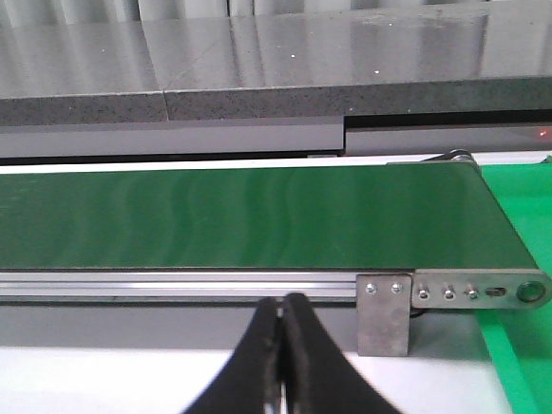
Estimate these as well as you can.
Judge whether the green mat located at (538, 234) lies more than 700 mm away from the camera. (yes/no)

No.

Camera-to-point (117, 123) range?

Approximately 603 mm.

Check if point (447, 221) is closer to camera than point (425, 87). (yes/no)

Yes.

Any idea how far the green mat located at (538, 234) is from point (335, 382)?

Approximately 418 mm.

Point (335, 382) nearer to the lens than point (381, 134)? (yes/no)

Yes.

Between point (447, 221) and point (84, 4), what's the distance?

Approximately 1154 mm.

